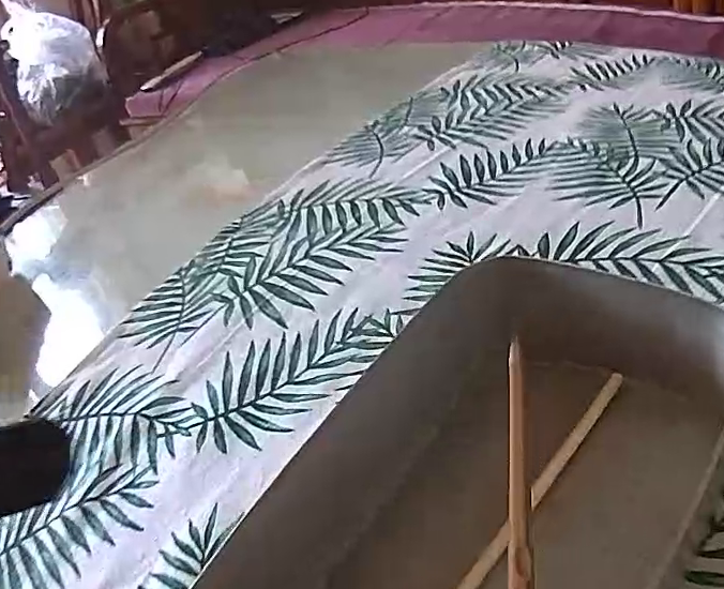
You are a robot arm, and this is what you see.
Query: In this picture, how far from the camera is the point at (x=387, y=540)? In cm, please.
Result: 23.5 centimeters
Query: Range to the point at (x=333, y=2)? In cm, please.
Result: 169.8 centimeters
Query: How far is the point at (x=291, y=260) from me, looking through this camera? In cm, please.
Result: 42.2 centimeters
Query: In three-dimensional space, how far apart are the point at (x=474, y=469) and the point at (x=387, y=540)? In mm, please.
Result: 44 millimeters
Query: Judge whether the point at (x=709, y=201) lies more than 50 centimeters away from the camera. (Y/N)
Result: N
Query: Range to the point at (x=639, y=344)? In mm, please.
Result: 243 millimeters
